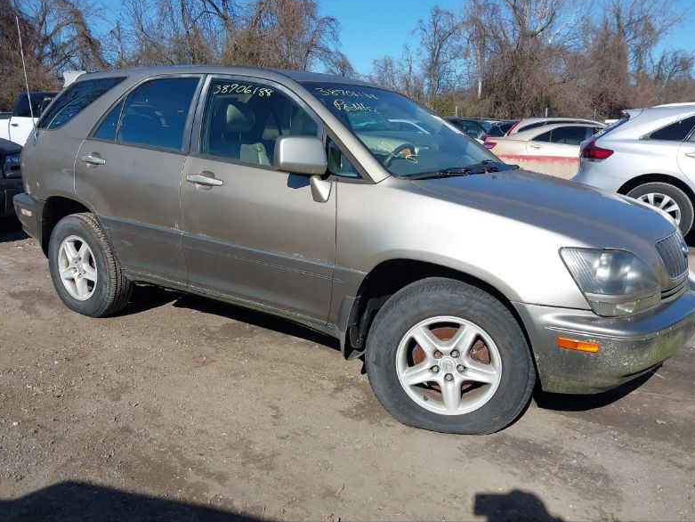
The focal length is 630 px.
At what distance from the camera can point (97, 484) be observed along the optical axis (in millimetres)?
2768

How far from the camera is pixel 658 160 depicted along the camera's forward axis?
6916 millimetres

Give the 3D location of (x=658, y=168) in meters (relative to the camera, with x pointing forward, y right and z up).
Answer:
(6.91, 3.40, 1.01)

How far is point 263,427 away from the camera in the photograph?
129 inches

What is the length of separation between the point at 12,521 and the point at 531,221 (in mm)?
2547

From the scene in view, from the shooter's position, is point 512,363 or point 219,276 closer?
point 512,363

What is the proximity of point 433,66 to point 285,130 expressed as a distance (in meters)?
35.5

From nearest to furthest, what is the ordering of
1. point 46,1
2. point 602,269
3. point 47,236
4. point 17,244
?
point 602,269
point 47,236
point 17,244
point 46,1

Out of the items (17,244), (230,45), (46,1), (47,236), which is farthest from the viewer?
(46,1)

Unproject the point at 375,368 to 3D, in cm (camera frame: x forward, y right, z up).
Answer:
(332, 15, -56)

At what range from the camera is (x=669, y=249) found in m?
3.24

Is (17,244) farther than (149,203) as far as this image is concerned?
Yes

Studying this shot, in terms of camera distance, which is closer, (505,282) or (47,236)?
(505,282)

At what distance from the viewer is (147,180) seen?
13.3ft

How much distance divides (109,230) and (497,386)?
9.29ft

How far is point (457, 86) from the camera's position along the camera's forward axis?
36640mm

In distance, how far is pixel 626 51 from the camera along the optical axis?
3764 centimetres

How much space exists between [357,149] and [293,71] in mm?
1046

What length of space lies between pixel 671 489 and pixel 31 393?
3341mm

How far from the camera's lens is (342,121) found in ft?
11.5

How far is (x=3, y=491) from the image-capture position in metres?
2.70

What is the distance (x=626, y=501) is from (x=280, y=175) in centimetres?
232

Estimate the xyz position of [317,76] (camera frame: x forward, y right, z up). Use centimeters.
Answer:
(408, -20, 120)
